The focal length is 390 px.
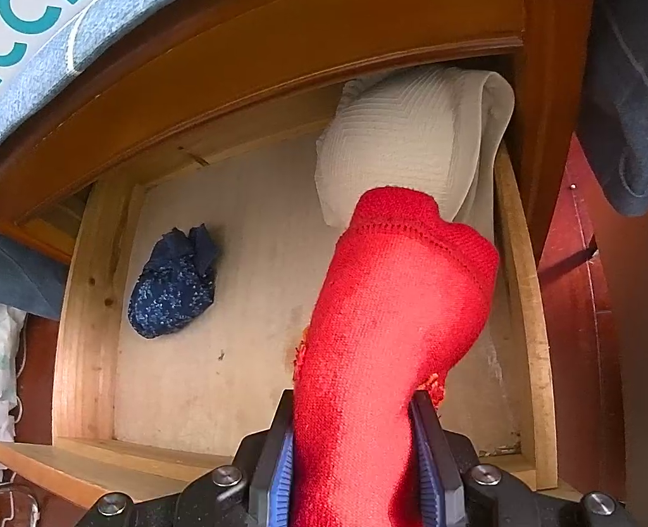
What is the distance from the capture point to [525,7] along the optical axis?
0.366ft

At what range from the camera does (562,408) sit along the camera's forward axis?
393mm

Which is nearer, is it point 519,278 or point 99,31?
point 99,31

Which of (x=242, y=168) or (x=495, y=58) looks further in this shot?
(x=242, y=168)

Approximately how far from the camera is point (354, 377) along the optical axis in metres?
0.092

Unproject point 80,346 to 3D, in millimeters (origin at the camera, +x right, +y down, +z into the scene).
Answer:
(-225, 69, 301)

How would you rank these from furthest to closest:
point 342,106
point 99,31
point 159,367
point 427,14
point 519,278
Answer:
1. point 159,367
2. point 342,106
3. point 519,278
4. point 427,14
5. point 99,31

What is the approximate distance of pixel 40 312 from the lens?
331mm

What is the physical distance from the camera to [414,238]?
120mm

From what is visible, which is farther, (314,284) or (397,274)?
(314,284)

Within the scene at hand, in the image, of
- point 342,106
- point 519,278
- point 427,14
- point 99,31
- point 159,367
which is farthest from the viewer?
point 159,367

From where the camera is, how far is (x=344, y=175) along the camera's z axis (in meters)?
0.233

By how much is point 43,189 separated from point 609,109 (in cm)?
34.1

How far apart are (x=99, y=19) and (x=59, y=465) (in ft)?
0.751

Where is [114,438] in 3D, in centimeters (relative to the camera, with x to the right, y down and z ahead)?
(-20.5, 16.0, 30.6)

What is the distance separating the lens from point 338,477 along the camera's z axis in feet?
0.251

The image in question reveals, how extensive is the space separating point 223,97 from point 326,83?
0.049 metres

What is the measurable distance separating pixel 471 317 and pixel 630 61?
0.123m

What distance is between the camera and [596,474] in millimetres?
343

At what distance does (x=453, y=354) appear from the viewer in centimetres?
11.5

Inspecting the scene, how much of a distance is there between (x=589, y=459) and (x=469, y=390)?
12.65 inches

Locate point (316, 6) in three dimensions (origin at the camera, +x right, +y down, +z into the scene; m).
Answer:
(-0.005, -0.095, 0.121)
